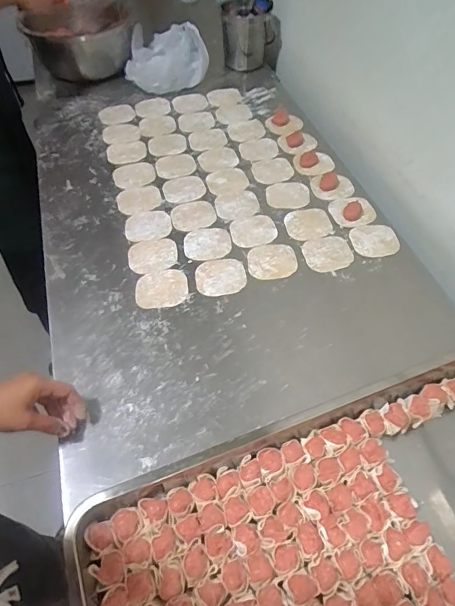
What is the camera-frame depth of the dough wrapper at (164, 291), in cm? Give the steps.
Edge pixels: (135, 290), (188, 290)
Physical size across the line of sight ≈ 8.7 cm
Apparent size = 188 − 135 = 53 px
Focal length ≈ 430 px
Depth = focal length × physical size ÷ apparent size = 430 × 8.7 ÷ 53 = 70.6 cm
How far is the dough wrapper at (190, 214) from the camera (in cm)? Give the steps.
Edge pixels: (171, 221), (214, 210)
Physical size across the line of sight ≈ 8.3 cm
Apparent size = √((214 − 171)² + (221 − 210)²) = 44 px
Depth = focal length × physical size ÷ apparent size = 430 × 8.3 ÷ 44 = 81.1 cm
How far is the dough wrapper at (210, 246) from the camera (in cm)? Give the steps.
Edge pixels: (183, 244), (232, 245)
Physical size across the line of sight ≈ 8.5 cm
Apparent size = √((232 − 183)² + (245 − 244)²) = 49 px
Depth = focal length × physical size ÷ apparent size = 430 × 8.5 ÷ 49 = 74.6 cm
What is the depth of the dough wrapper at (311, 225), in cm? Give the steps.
Edge pixels: (286, 230), (330, 219)
Physical size across the line of sight ≈ 8.3 cm
Apparent size = √((330 − 286)² + (230 − 219)²) = 45 px
Depth = focal length × physical size ÷ apparent size = 430 × 8.3 ÷ 45 = 79.3 cm
